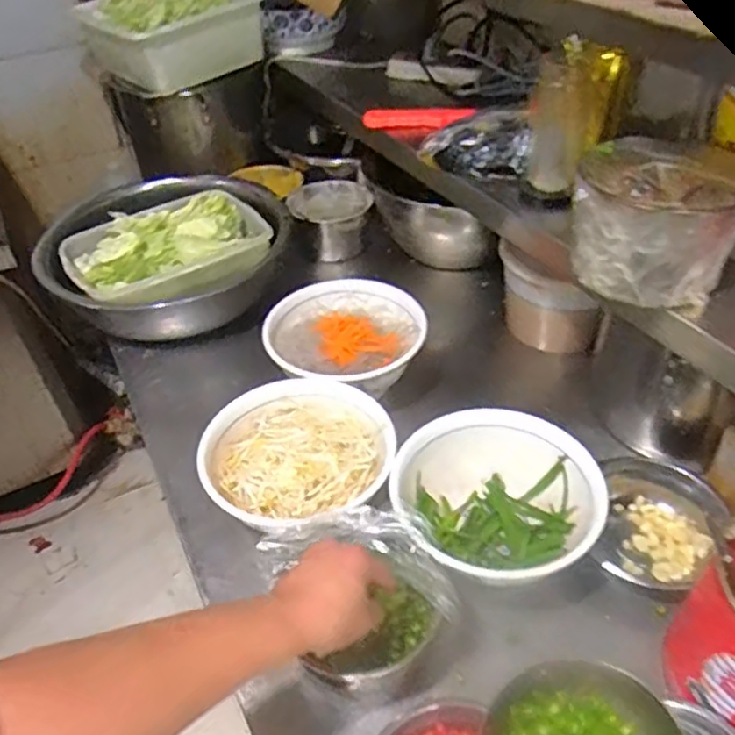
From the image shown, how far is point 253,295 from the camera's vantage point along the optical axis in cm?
108.7

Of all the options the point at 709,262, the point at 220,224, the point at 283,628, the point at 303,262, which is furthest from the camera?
the point at 303,262

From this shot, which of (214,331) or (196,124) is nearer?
(214,331)

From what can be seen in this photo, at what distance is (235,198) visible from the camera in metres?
1.17

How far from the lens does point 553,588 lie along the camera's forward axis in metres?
0.70

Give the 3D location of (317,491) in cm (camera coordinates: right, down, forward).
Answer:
(-5.5, 13.4, 72.7)

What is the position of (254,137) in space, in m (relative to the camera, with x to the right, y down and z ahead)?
(-0.225, -0.458, 1.359)

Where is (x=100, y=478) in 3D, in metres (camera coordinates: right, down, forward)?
(-0.759, 0.316, 1.909)

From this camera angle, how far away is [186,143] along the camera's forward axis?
51.33 inches

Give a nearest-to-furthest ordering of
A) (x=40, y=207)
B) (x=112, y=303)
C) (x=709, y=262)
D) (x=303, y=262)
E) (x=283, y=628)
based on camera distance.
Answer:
(x=283, y=628), (x=709, y=262), (x=112, y=303), (x=303, y=262), (x=40, y=207)

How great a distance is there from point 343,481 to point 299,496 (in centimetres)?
5.1

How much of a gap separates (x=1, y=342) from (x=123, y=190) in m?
0.56

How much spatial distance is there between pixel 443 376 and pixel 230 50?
70.0cm

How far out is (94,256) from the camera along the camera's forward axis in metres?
1.05

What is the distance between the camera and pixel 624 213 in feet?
2.01

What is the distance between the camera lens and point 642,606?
0.69 metres

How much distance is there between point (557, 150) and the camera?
2.580ft

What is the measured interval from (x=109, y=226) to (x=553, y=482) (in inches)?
31.82

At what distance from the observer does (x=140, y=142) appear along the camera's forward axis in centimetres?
135.6

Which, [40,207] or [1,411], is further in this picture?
[40,207]

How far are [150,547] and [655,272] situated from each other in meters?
1.47

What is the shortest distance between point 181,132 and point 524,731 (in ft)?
3.74

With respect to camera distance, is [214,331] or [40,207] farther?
[40,207]
